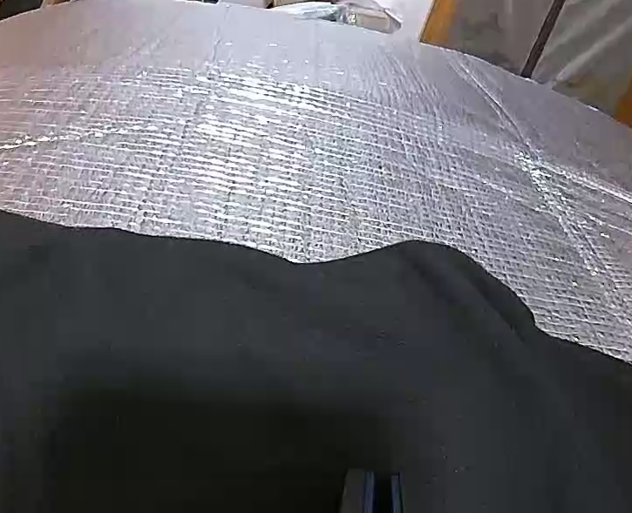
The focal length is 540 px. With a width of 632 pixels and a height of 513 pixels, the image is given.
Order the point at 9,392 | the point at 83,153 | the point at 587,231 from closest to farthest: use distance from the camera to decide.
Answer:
the point at 9,392 < the point at 83,153 < the point at 587,231

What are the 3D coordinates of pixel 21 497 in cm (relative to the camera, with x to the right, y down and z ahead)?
(-7.0, 5.2, 10.1)

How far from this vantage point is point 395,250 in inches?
7.19

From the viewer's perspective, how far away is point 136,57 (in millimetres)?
334

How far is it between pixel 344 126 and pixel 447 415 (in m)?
0.20

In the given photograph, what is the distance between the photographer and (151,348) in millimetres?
138

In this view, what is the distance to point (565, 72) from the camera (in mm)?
1649

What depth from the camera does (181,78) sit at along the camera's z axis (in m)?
0.31

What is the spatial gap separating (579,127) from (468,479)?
1.494 ft

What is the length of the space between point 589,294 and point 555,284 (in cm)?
1.9

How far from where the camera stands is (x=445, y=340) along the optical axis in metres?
0.15

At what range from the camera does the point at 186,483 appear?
112 millimetres

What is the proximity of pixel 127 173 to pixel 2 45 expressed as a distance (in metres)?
0.24

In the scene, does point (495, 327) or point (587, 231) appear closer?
point (495, 327)

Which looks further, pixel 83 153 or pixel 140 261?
pixel 83 153

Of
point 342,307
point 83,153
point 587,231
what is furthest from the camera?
point 587,231

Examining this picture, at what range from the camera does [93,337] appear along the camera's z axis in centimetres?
14.0

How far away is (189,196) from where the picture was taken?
21.0 centimetres

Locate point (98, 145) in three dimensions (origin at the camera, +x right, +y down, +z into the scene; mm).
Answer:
(-100, -53, 230)

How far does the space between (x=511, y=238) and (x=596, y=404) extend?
109 mm

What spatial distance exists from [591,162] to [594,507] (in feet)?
1.11

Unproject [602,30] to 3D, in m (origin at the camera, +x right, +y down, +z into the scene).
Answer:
(0.940, -0.822, 1.538)
